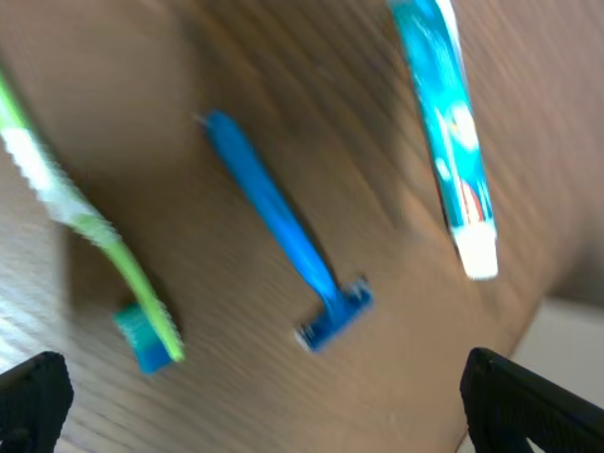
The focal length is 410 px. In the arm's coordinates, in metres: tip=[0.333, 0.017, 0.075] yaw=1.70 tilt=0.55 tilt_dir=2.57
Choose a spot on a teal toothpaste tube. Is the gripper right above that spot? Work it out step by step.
Teal toothpaste tube: pixel (419, 18)
Where the gripper would land: (179, 296)
Error right in the picture: about 0.114 m
Error up in the picture: about 0.131 m
Picture right, in the arm's axes = (cos(yaw), sin(yaw)) = (cos(1.70), sin(1.70)) = (-0.129, 0.992)
Picture up, in the arm's axes = (-sin(yaw), cos(yaw)) = (-0.992, -0.129)
Move = error right * picture right + error up * picture up = 0.114 * (-0.129, 0.992) + 0.131 * (-0.992, -0.129) = (-0.145, 0.096) m
Target = tip + move = (0.333, 0.017) + (-0.145, 0.096) = (0.188, 0.113) m
Distance to move = sqrt((-0.145)^2 + 0.096^2) = 0.174 m
Lined up (within 0.02 m)? 0.174 >= 0.02, so no
